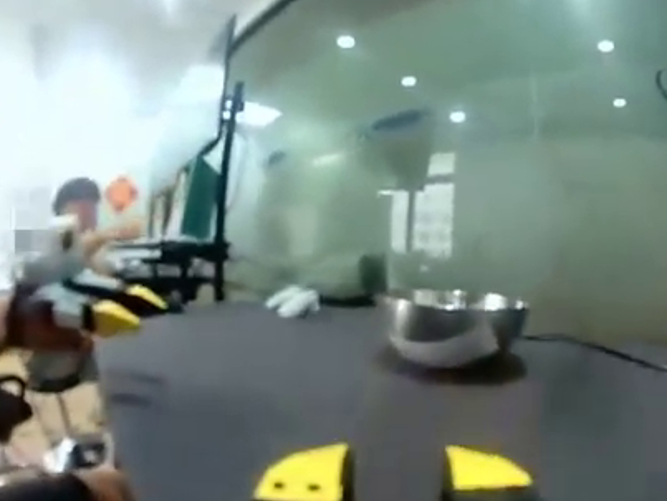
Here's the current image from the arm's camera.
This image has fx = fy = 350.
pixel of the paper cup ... no paper cup in this image
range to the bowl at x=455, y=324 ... 0.335m
